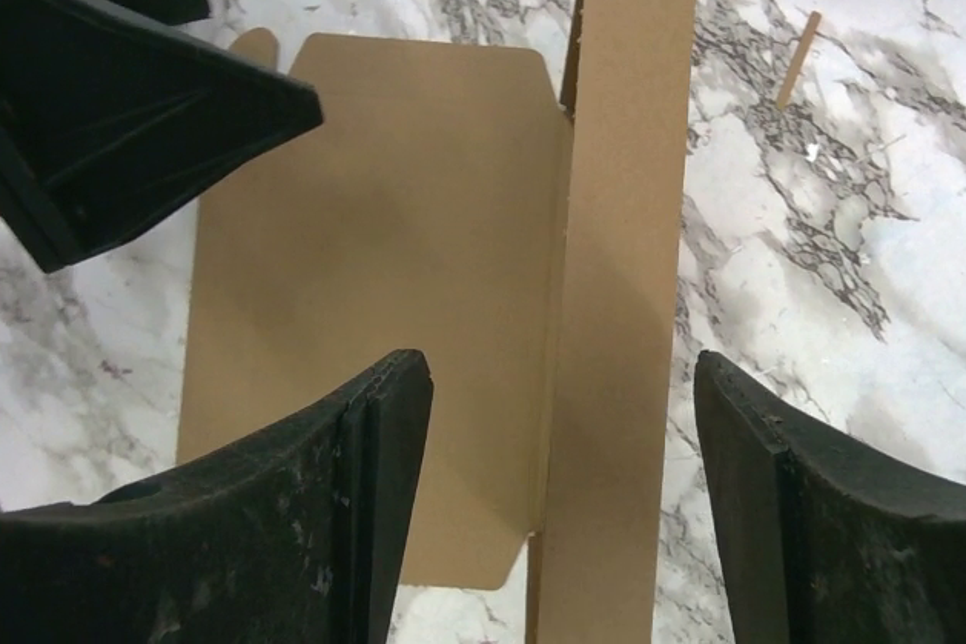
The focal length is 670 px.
> Compared to the small wooden stick seen at (811, 22), does the box seen at (455, 229) lie to the left or the right in this wrist-camera image?
Left
> With respect to the image's vertical axis, is the small wooden stick seen at (811, 22) displaced down or up from the box seen at (455, 229)?
Up
